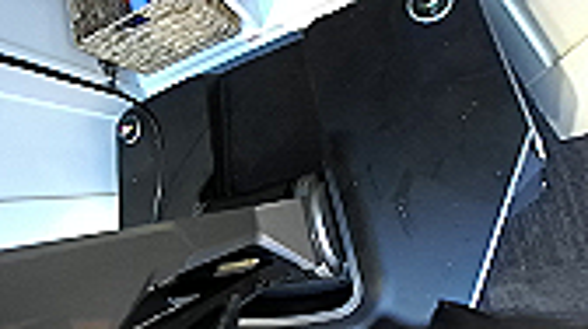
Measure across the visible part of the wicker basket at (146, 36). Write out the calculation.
True size: about 33.5 cm
Edges: (75, 36), (229, 36)
Apparent size = 229 - 75 = 154 px
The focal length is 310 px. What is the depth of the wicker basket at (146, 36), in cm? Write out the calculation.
Depth = focal length * true size / apparent size = 310 * 33.5 / 154 = 67.4 cm
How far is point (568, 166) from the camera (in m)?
0.550
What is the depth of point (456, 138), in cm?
36.2
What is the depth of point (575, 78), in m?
0.408
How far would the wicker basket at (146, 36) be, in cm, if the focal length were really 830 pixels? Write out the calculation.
Depth = focal length * true size / apparent size = 830 * 33.5 / 154 = 180.6 cm
